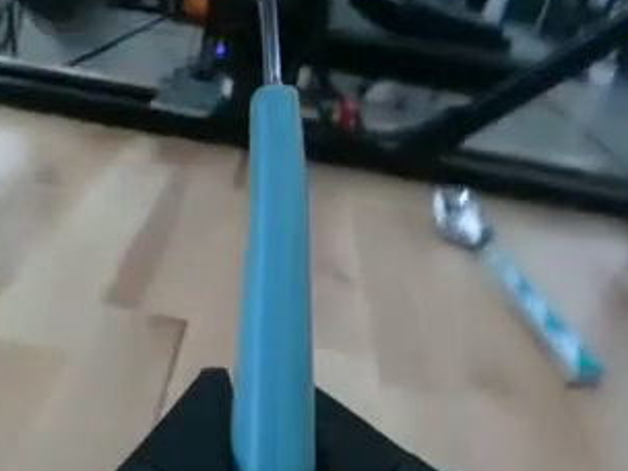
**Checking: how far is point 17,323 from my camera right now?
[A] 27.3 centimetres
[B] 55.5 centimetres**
[A]

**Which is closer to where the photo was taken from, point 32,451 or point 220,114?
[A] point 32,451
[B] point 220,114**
[A]

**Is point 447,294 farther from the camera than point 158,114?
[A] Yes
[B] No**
[B]

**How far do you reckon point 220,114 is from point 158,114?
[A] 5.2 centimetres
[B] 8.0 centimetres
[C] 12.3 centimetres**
[A]

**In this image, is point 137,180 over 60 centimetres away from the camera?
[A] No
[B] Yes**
[A]

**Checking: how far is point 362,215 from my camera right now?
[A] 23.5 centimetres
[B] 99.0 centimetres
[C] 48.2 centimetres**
[C]

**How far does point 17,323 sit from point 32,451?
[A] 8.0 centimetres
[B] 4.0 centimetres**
[A]

